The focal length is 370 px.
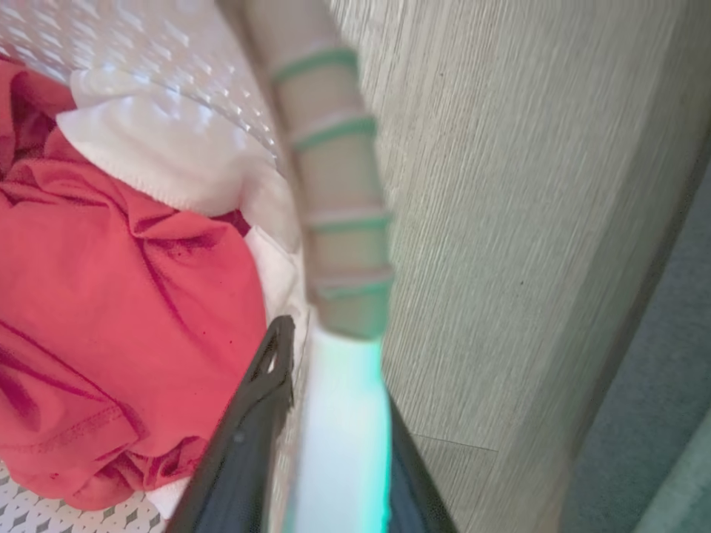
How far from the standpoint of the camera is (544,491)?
273 millimetres

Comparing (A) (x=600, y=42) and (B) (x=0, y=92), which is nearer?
(B) (x=0, y=92)

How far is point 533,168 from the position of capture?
225 millimetres

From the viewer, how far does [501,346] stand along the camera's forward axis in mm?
247

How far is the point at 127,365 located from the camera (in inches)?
6.21

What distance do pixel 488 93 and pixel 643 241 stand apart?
126 mm

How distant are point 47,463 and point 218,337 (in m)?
0.10

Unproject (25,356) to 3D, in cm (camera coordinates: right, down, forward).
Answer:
(-14.8, 4.1, 14.6)

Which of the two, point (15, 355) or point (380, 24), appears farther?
point (380, 24)

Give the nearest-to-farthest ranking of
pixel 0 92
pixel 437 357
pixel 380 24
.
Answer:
pixel 0 92 < pixel 380 24 < pixel 437 357

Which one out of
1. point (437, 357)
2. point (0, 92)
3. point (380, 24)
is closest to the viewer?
point (0, 92)

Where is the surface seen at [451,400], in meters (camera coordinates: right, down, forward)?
(0.063, 0.089, 0.255)

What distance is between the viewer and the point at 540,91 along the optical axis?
217mm

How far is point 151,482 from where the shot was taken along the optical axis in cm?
17.6

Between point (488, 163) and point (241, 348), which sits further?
point (488, 163)

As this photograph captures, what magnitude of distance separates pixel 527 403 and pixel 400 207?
154 mm

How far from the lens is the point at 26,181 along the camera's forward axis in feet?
0.50

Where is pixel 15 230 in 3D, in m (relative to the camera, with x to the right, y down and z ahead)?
(-0.148, -0.016, 0.141)

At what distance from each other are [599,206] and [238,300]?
0.21 m

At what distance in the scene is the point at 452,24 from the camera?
0.687ft

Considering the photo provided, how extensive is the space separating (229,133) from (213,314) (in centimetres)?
8.1

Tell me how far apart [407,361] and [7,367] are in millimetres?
217

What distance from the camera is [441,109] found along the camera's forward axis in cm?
21.9
